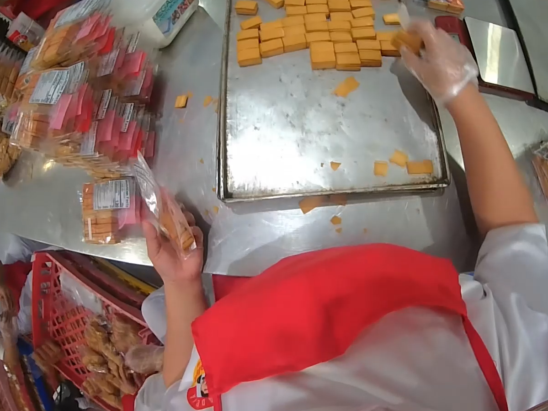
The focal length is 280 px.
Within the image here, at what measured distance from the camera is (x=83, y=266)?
111.3 centimetres

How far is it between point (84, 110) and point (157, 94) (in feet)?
0.613

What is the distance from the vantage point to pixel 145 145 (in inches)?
16.16

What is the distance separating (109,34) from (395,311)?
48.1 centimetres

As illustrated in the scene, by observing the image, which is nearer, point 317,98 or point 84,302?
point 317,98

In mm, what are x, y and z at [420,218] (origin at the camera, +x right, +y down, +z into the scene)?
(214, 22, 370)

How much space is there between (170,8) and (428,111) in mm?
467

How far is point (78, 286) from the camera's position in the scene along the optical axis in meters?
1.007

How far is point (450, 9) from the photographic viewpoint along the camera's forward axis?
357 mm

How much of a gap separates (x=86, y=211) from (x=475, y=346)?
0.549 meters

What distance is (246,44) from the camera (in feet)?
1.275

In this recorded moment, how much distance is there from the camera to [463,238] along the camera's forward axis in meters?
0.358

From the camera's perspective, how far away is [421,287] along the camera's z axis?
0.207 metres

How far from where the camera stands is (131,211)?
1.358 ft

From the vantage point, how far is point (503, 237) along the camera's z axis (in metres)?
0.248

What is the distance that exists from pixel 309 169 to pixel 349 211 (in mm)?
83

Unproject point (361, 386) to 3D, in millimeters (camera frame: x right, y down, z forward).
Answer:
(60, 133, 166)

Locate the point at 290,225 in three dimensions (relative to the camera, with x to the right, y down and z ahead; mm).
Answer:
(23, 28, 397)

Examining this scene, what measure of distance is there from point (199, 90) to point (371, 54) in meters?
0.288

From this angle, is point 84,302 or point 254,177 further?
point 84,302
